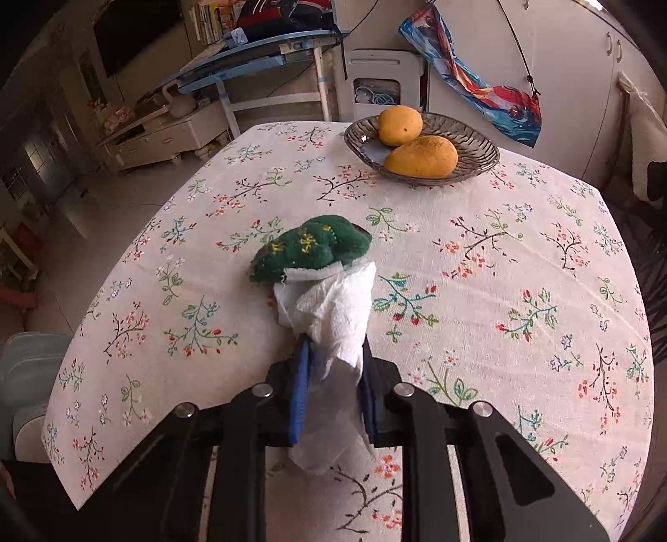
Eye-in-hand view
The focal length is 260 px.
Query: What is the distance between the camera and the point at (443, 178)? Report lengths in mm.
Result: 180 millimetres
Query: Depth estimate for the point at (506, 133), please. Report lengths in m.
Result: 0.711 metres
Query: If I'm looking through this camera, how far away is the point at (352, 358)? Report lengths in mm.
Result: 92 millimetres
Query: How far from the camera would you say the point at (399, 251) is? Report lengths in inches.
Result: 6.3 inches
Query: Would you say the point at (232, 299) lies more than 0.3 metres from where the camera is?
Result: no
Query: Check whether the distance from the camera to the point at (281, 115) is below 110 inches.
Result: yes
